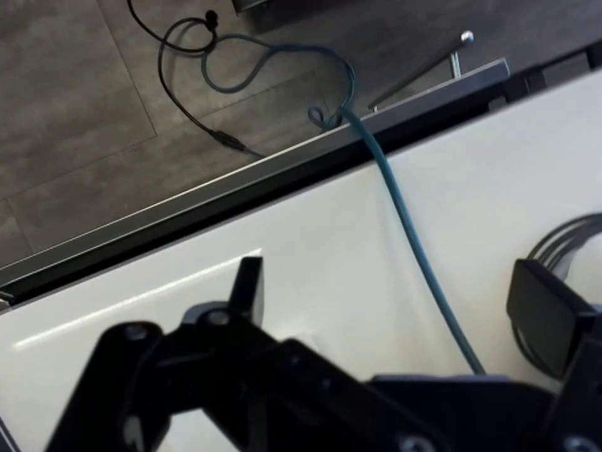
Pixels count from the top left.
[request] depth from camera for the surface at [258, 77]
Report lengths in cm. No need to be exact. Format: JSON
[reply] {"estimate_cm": 122}
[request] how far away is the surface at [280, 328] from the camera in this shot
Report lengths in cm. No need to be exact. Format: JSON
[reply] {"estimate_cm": 44}
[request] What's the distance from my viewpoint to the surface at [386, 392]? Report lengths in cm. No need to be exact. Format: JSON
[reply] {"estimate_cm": 9}
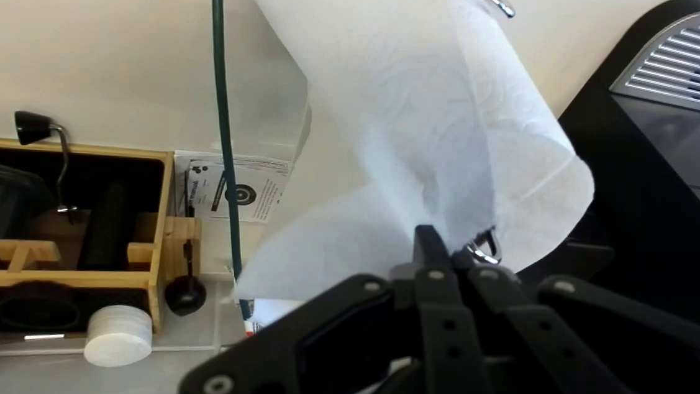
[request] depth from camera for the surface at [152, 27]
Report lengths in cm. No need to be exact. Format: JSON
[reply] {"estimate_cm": 46}
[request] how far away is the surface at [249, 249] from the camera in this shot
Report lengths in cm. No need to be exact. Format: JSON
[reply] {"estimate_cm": 74}
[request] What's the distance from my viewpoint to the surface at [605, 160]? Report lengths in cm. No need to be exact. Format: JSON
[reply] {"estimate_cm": 58}
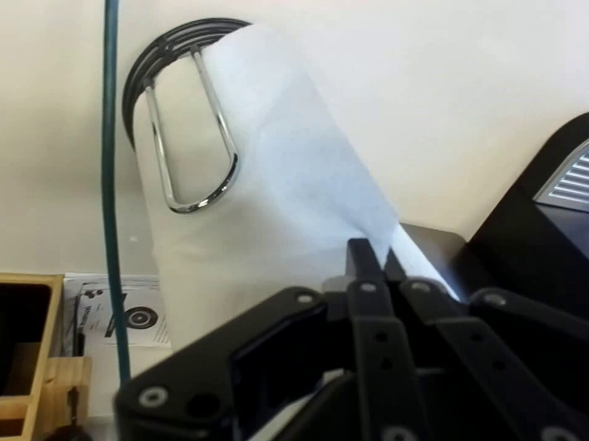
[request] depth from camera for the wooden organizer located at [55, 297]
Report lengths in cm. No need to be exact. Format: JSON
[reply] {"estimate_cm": 48}
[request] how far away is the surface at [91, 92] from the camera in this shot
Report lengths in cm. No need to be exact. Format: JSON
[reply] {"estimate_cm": 38}
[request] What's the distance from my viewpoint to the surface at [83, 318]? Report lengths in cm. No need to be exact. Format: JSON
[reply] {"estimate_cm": 54}
